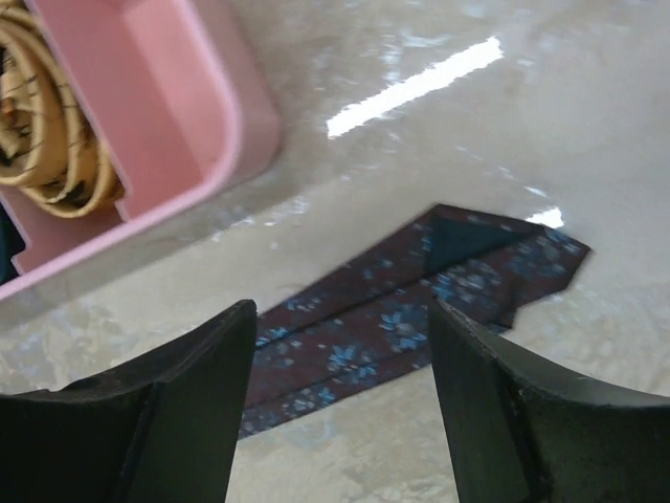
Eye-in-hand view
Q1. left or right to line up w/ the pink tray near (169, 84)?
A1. Left for the pink tray near (169, 84).

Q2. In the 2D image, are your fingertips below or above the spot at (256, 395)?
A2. In the 2D image, the fingertips are above the spot at (256, 395).

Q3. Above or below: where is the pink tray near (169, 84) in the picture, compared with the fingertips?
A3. In the picture, the pink tray near (169, 84) is above the fingertips.

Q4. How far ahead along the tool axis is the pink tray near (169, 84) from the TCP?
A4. Roughly 123 mm.

